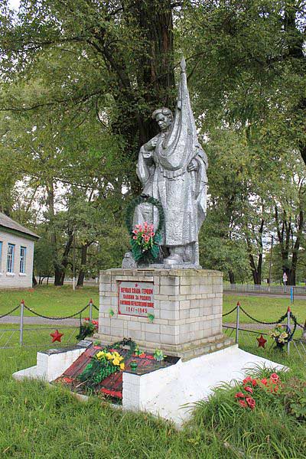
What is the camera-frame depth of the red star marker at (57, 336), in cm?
828.1
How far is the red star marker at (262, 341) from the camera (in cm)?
853.9
